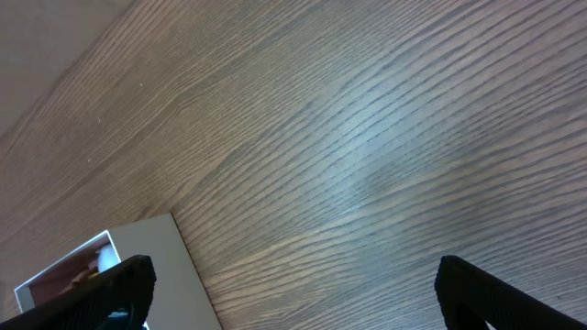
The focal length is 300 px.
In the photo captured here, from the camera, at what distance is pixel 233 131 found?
0.352m

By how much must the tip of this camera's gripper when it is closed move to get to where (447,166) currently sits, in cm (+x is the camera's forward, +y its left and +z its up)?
(17.7, -14.4, 3.2)

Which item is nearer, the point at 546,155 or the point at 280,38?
the point at 546,155

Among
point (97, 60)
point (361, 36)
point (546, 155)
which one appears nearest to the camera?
point (546, 155)

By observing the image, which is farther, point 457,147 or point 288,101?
point 288,101

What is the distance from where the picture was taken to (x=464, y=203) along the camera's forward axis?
268mm

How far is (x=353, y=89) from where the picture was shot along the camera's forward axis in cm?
30.0

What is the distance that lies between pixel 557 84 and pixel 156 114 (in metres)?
0.424

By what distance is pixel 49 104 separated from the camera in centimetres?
47.2

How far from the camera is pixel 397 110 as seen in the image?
0.285 metres

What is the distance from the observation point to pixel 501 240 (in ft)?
0.848

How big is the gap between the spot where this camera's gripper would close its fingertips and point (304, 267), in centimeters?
24.5

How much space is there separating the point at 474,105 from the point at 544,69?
0.186 ft

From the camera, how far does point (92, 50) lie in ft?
1.416

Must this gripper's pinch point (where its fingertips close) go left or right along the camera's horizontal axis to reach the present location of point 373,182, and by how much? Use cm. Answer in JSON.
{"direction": "right", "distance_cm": 8.3}

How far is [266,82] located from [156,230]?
219 mm

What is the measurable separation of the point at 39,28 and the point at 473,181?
1.737ft

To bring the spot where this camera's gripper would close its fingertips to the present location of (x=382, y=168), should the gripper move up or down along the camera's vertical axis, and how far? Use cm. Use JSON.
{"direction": "up", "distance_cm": 3.1}

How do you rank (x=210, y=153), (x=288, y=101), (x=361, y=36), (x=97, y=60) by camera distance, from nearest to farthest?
(x=361, y=36)
(x=288, y=101)
(x=210, y=153)
(x=97, y=60)

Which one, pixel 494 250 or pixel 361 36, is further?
pixel 361 36

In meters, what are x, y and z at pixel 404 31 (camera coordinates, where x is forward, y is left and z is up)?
(0.281, -0.108, 0.126)

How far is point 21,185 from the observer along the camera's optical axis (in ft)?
1.662

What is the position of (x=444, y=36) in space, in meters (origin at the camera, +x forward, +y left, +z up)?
(0.269, -0.140, 0.116)

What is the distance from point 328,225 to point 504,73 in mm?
211

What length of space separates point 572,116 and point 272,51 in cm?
27.8

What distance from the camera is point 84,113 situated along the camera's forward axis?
1.455 ft

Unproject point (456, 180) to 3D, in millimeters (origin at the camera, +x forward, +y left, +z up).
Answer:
(270, -151, -15)
